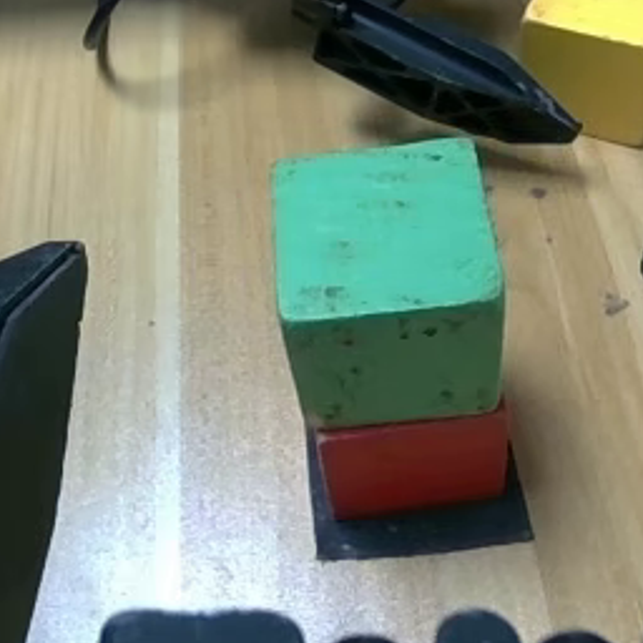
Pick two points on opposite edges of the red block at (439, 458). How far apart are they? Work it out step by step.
True size ≈ 3.9 cm
Endpoints: (324, 476), (505, 449)
Size in pixels = √((505 − 324)² + (476 − 449)²) = 183 px
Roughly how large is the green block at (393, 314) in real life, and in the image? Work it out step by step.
True size ≈ 5.2 cm
Endpoints: (373, 151), (406, 418)
Size in pixels = √((406 − 373)² + (418 − 151)²) = 269 px
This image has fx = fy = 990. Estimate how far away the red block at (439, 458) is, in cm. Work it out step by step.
Distance from the camera = focal length × true size / size in pixels = 990 × 3.9 / 183 = 21.1 cm
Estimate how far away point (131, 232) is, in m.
0.292
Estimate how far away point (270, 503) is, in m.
0.232
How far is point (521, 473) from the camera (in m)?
0.229
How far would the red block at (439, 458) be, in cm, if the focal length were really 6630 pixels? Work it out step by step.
Distance from the camera = focal length × true size / size in pixels = 6630 × 3.9 / 183 = 141.3 cm
